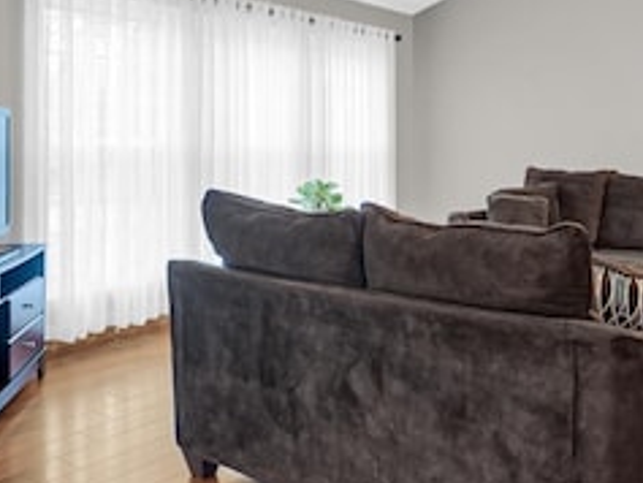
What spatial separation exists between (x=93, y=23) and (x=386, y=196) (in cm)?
316

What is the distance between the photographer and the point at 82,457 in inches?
110

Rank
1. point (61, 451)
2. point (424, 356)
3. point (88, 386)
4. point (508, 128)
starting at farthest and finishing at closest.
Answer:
point (508, 128) > point (88, 386) > point (61, 451) > point (424, 356)

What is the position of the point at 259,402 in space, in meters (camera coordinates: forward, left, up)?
(2.35, 0.18, -0.49)

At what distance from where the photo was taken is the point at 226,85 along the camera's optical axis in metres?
4.73

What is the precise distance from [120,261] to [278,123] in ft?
5.16

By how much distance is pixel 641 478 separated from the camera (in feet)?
5.54

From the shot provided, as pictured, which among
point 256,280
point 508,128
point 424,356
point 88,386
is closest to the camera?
point 424,356

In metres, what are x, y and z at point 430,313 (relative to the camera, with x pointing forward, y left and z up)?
(1.88, -0.29, -0.18)

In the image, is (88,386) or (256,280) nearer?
(256,280)

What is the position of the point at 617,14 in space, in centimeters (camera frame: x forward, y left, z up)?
(529, -234, 179)

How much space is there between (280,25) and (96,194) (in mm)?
1887

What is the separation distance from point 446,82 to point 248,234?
4500 mm

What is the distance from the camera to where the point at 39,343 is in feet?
11.7

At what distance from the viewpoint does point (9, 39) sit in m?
3.76

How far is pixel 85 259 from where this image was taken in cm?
412

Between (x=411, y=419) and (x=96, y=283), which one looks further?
(x=96, y=283)

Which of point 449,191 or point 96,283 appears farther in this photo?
point 449,191

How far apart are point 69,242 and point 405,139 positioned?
346 cm

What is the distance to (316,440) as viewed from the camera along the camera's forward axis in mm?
2205

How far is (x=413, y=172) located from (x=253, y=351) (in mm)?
4573

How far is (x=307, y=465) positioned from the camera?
88.3 inches

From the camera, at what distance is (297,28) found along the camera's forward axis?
5.21 metres
